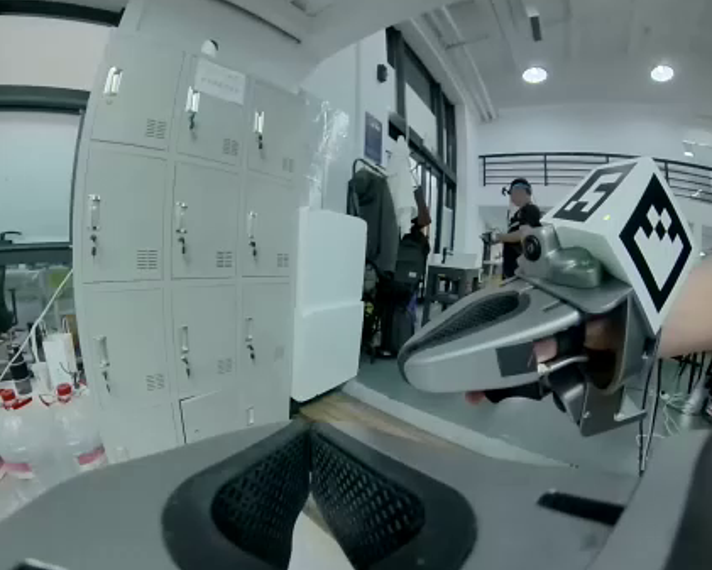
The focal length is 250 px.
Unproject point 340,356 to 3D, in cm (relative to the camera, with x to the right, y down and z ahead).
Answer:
(-8.8, 44.4, 156.4)

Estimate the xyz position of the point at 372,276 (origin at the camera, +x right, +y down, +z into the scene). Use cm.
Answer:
(13.3, -6.6, 200.7)

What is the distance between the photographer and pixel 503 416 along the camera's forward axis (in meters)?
1.347

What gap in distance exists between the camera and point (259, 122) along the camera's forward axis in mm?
997

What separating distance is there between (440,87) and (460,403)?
6.540 m

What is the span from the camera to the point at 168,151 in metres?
0.711

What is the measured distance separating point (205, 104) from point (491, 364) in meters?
1.198

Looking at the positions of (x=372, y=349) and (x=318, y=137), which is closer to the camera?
(x=318, y=137)

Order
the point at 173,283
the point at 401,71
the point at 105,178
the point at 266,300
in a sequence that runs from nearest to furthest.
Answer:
the point at 105,178
the point at 173,283
the point at 266,300
the point at 401,71

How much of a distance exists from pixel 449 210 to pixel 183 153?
5.871m

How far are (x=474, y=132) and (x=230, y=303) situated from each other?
759.2 centimetres

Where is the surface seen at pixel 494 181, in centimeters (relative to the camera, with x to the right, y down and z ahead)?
(362.1, -263.6, 619.5)

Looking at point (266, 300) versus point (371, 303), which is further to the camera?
point (371, 303)

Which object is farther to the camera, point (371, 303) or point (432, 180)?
point (432, 180)

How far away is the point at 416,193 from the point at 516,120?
6478 mm

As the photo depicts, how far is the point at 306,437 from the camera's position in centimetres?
9.7

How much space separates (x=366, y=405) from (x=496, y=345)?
1.608 metres

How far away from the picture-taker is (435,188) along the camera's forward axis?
5.139m

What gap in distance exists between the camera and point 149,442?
2.391 ft

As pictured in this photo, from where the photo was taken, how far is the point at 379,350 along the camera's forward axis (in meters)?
2.248

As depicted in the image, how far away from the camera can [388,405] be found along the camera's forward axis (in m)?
1.508

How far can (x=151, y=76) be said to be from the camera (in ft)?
1.951

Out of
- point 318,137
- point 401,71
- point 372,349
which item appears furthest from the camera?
point 401,71
